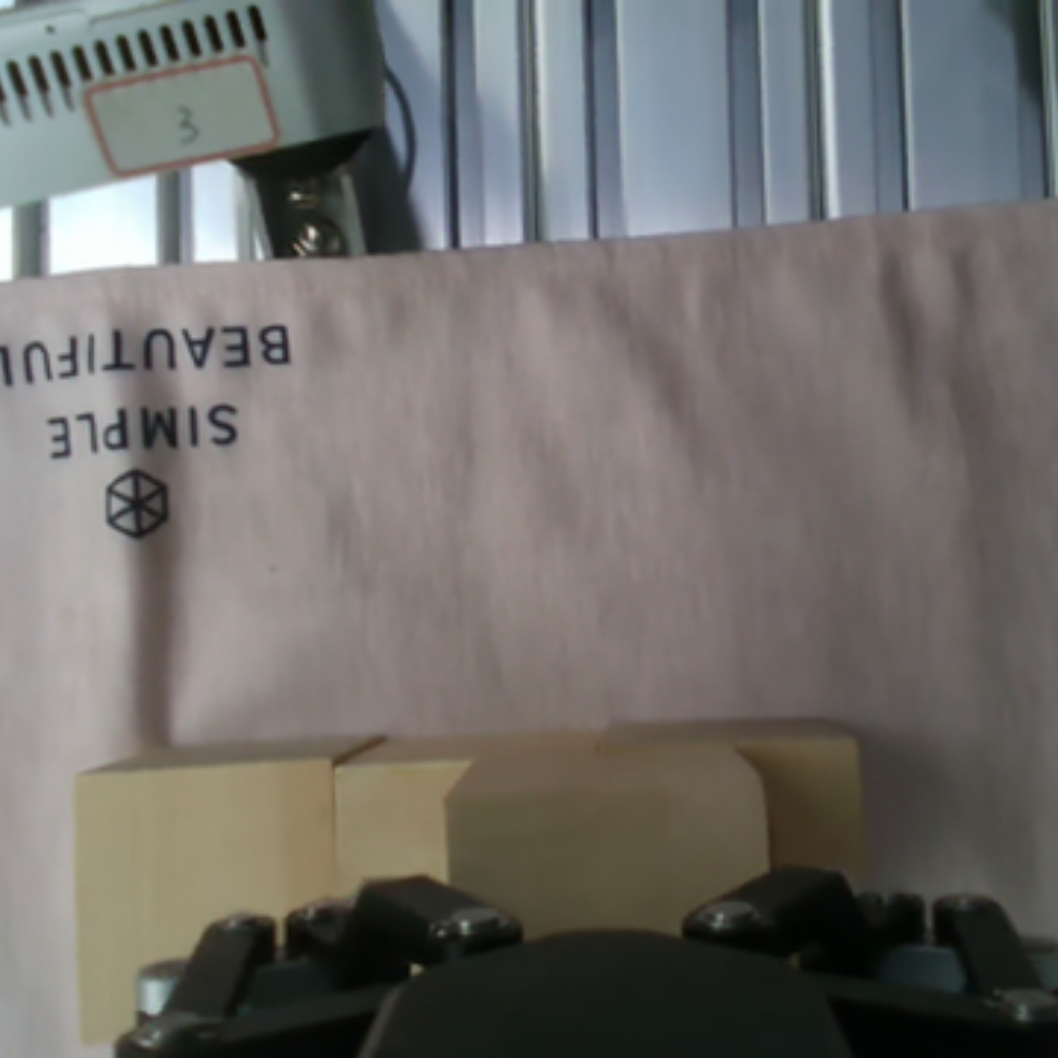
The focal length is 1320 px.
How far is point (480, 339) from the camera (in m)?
0.36
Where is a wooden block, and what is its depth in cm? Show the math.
Pixel: (210, 818)
Edge pixels: (77, 899), (332, 882)
Apparent size = sqrt((332 - 77)^2 + (899 - 882)^2) = 256 px
Physical size ≈ 5.8 cm
Distance from the camera = focal length * physical size / apparent size = 1320 * 5.8 / 256 = 29.9 cm
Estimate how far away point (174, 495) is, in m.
0.36
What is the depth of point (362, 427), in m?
0.36
